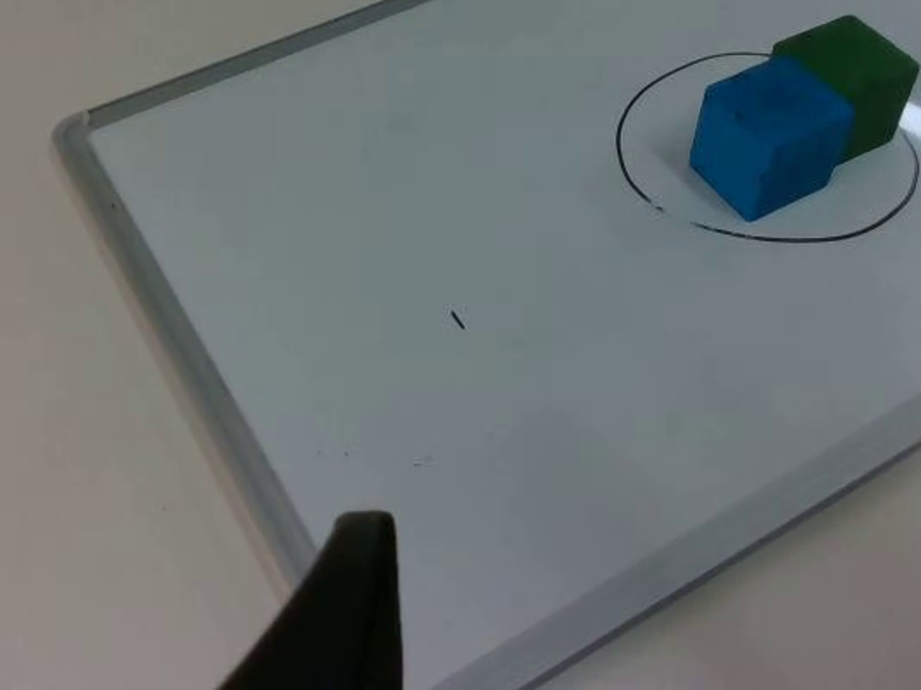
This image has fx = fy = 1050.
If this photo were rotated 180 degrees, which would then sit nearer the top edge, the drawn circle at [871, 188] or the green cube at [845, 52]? the drawn circle
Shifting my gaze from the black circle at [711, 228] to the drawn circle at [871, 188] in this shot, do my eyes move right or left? right
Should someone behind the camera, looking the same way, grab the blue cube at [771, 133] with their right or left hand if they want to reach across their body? left
